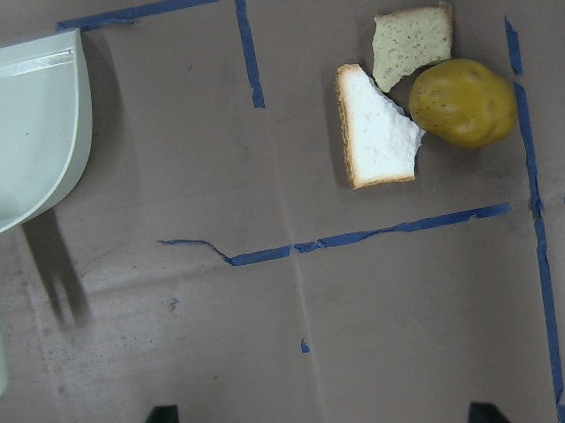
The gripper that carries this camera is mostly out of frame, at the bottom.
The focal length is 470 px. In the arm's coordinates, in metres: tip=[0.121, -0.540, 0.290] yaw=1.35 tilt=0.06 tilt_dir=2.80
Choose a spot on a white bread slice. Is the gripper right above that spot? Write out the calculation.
White bread slice: pixel (380, 138)
Spot straight below the gripper: (298, 290)
Error right in the picture ≈ 0.075 m
Error up in the picture ≈ 0.139 m
Picture right, in the arm's axes = (cos(yaw), sin(yaw)) = (cos(1.35), sin(1.35)) = (0.219, 0.976)
Picture up, in the arm's axes = (-sin(yaw), cos(yaw)) = (-0.976, 0.219)
Move = error right × picture right + error up × picture up = 0.075 × (0.219, 0.976) + 0.139 × (-0.976, 0.219) = (-0.119, 0.104) m
New position = tip + move = (0.121, -0.540) + (-0.119, 0.104) = (0.002, -0.436) m
Distance to move = √((-0.119)² + 0.104²) = 0.158 m
Lined up (within 0.02 m)? 0.158 ≥ 0.02, so no
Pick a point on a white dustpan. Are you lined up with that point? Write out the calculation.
White dustpan: pixel (24, 102)
Spot straight below the gripper: (298, 290)
Error right in the picture ≈ -0.246 m
Error up in the picture ≈ 0.179 m
Picture right, in the arm's axes = (cos(yaw), sin(yaw)) = (cos(1.35), sin(1.35)) = (0.219, 0.976)
Picture up, in the arm's axes = (-sin(yaw), cos(yaw)) = (-0.976, 0.219)
Move = error right × picture right + error up × picture up = -0.246 × (0.219, 0.976) + 0.179 × (-0.976, 0.219) = (-0.229, -0.201) m
New position = tip + move = (0.121, -0.540) + (-0.229, -0.201) = (-0.108, -0.741) m
Distance to move = √((-0.229)² + (-0.201)²) = 0.305 m
Lined up (within 0.02 m)? 0.305 ≥ 0.02, so no
